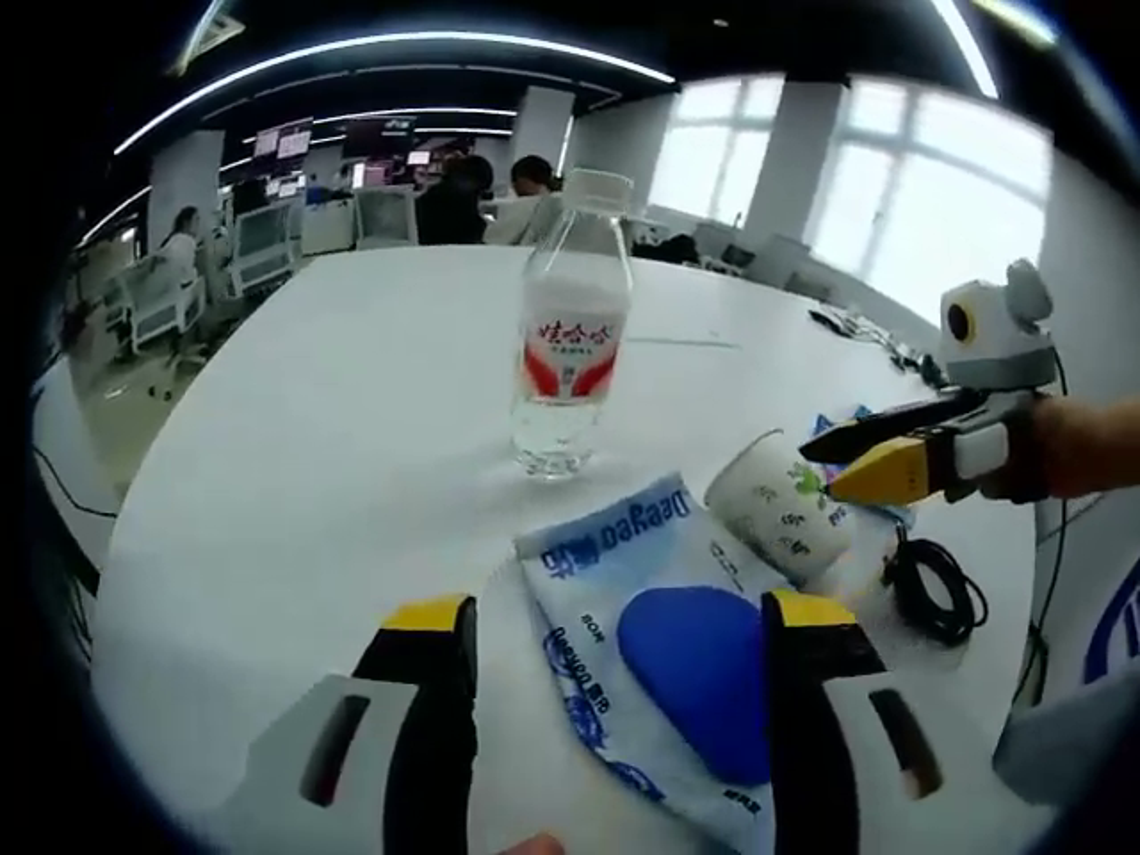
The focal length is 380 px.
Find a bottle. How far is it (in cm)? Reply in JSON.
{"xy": [576, 276], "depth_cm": 15.9}
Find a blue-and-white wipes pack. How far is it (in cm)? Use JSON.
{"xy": [654, 538], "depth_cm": 19.6}
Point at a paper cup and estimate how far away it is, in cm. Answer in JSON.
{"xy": [766, 497], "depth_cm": 18.5}
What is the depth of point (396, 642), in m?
0.072
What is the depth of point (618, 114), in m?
4.028
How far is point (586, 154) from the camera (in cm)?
485.2
